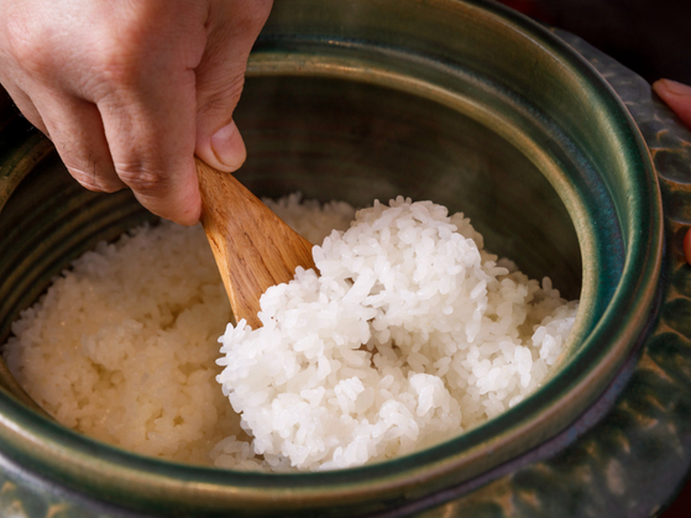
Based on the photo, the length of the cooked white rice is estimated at 20.5 centimeters.
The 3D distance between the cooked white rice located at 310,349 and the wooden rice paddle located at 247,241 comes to 5.0 centimeters.
